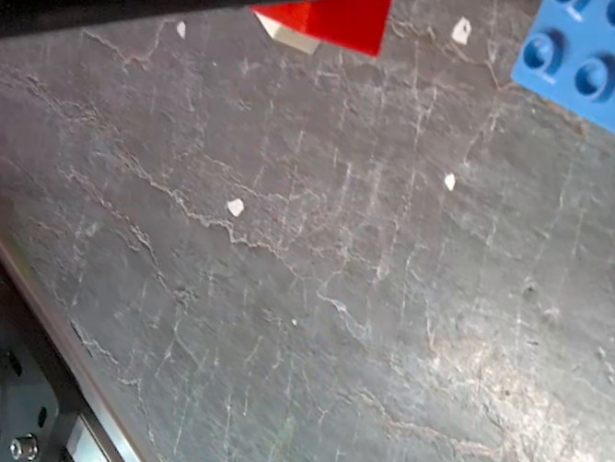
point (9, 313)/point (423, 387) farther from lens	point (9, 313)
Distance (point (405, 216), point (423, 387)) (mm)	53
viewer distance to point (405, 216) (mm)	207
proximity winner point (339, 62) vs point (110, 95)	point (339, 62)
